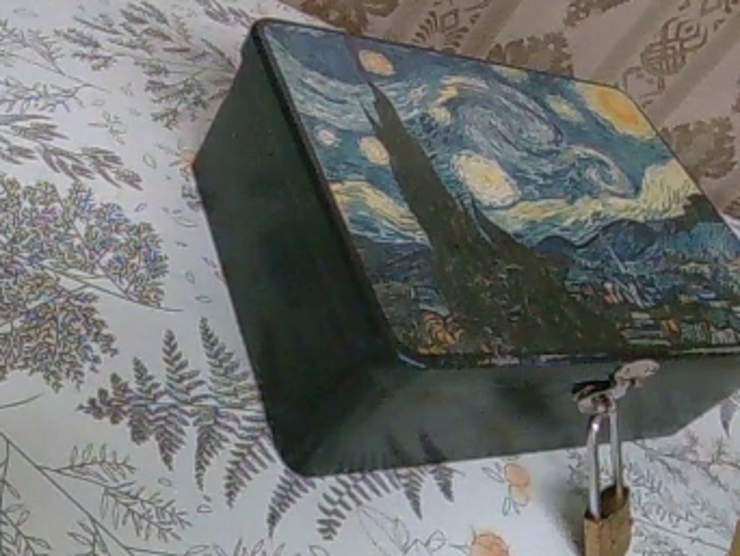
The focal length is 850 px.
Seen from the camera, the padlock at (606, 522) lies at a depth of 36.1 centimeters.
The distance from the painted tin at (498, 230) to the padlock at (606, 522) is 13.0 centimeters.
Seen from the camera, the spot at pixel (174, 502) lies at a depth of 29.6 centimeters.
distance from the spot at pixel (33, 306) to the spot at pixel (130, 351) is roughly 4.1 centimeters
